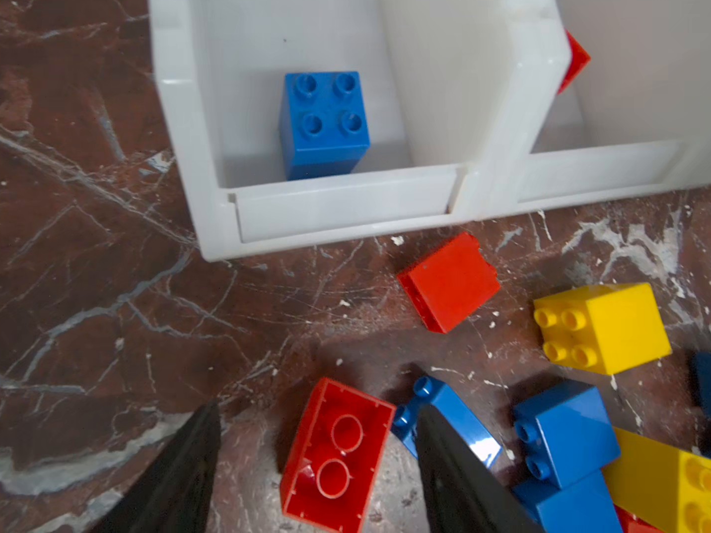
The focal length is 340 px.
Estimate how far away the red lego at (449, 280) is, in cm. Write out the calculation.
True size: about 3.2 cm
Edges: (432, 254), (471, 312)
Size in pixels = sqrt((471 - 432)^2 + (312 - 254)^2) = 70 px
Depth = focal length * true size / size in pixels = 340 * 3.2 / 70 = 15.5 cm
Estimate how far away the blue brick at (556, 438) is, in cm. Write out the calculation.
True size: about 4.3 cm
Edges: (527, 453), (607, 413)
Size in pixels = sqrt((607 - 527)^2 + (453 - 413)^2) = 89 px
Depth = focal length * true size / size in pixels = 340 * 4.3 / 89 = 16.4 cm
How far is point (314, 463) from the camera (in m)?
0.135
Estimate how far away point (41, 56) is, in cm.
16.0
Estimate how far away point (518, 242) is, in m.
0.190
